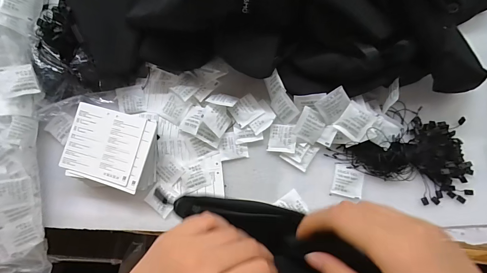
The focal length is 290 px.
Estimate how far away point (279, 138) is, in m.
0.393
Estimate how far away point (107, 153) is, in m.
0.371
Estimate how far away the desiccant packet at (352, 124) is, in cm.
37.0
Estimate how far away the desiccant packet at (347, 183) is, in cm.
38.4
